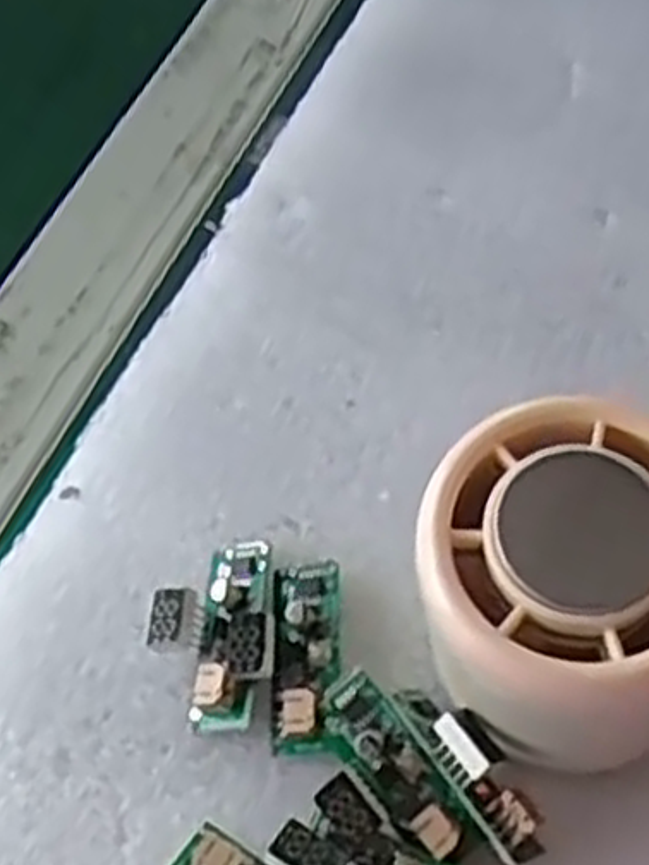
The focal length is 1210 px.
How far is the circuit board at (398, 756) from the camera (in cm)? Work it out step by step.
Edges: (330, 686), (463, 853)
True span ≈ 4.0 cm
Span in the image = √((463 − 330)² + (853 − 686)²) = 213 px
Depth = focal length × true span ÷ span in the image = 1210 × 4.0 ÷ 213 = 22.7 cm
